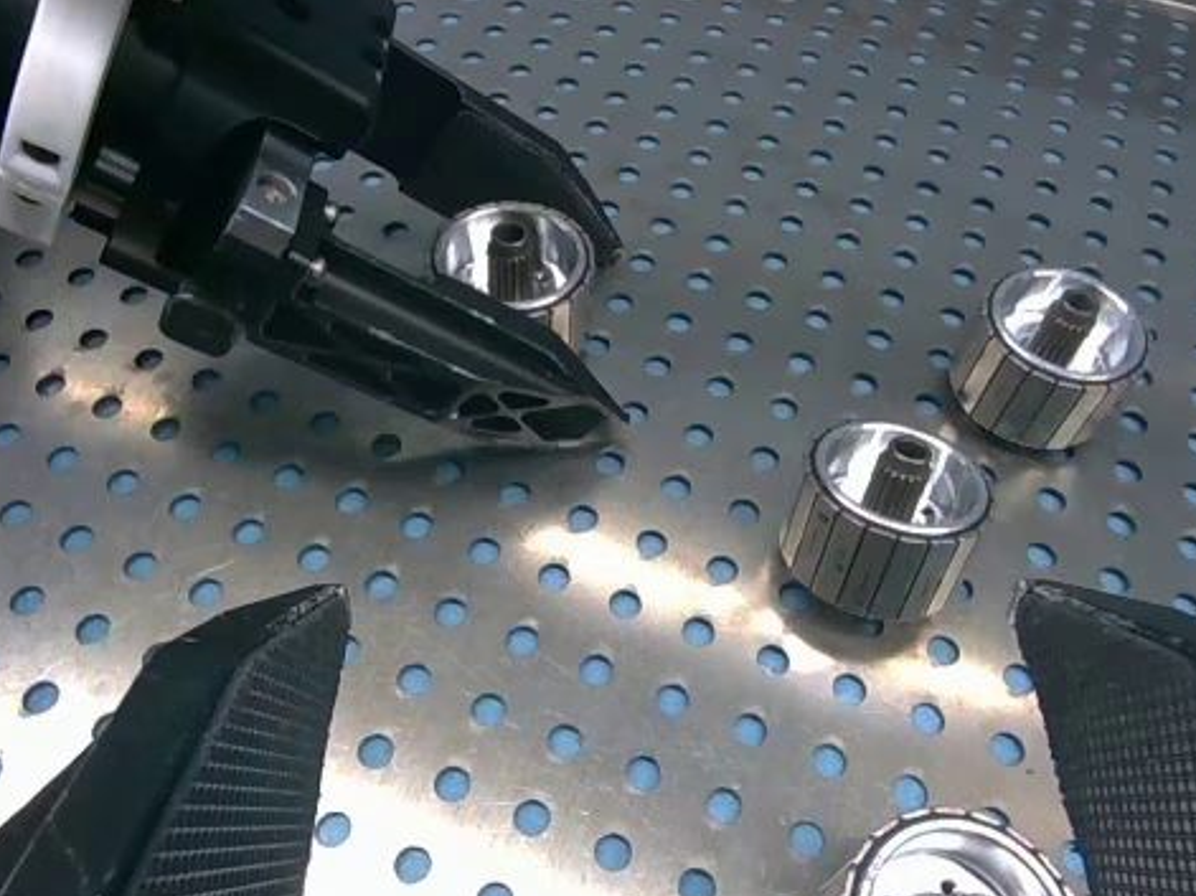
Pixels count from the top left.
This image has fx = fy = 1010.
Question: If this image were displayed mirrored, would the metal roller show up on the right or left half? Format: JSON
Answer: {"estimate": "left"}

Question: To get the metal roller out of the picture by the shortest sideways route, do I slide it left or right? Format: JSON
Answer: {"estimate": "right"}

